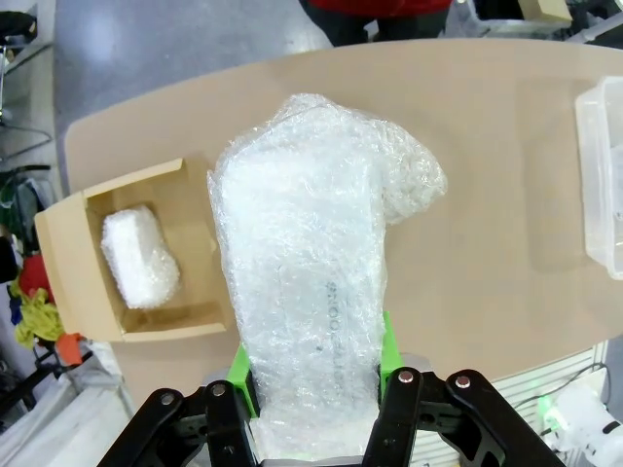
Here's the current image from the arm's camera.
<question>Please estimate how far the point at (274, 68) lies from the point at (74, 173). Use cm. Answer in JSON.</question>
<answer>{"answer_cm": 40.0}</answer>
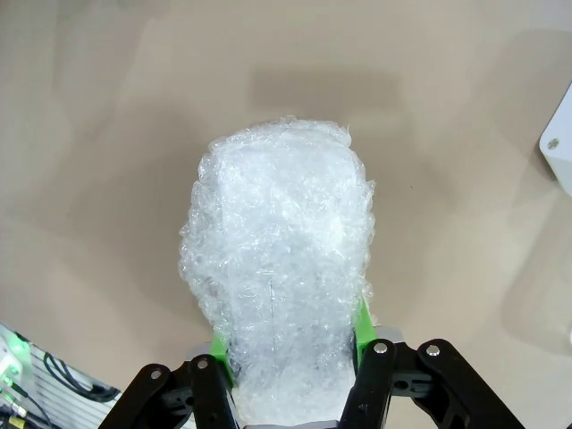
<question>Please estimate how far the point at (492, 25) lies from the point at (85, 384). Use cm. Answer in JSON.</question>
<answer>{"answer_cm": 65.6}</answer>
